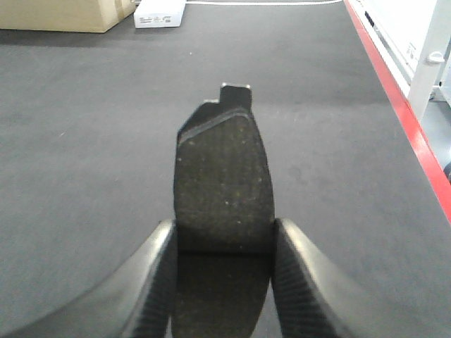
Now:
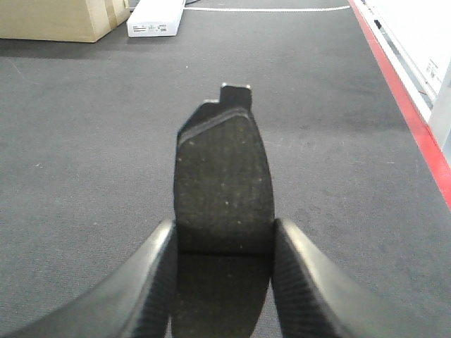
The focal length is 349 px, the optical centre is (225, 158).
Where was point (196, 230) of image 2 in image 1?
moved
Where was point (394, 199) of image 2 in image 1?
[374, 157]
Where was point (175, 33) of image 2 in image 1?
[178, 24]
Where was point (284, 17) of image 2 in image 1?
[280, 10]
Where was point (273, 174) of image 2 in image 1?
[269, 139]
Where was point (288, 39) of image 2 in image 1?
[284, 29]
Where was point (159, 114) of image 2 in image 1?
[167, 93]
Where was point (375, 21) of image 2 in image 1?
[364, 13]
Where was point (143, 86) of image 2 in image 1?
[151, 70]
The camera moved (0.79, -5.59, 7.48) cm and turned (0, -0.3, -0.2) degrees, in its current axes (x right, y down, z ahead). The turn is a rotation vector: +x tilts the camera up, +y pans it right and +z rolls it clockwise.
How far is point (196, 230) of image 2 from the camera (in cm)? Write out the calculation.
In image 1: it moved, so can't triangulate
Depth ≈ 13.9 cm
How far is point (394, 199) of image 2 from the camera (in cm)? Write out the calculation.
In image 1: (374, 157)
Lens distortion: small
Without the rotation = (374, 157) rotated by (0, 0.3, 0.2) degrees = (376, 158)
Shift in y = 158 - 199 = -41 px
Pixels from centre = 158 - 158 = 0 px
Depth = (focal length × move down - pixels from centre × move ahead) / shift = (349 × (-5.59) - 0 × 7.48) / (-41) = (-1950.91 - 0) / (-41) = -1950.91 / (-41) = 47.6 cm
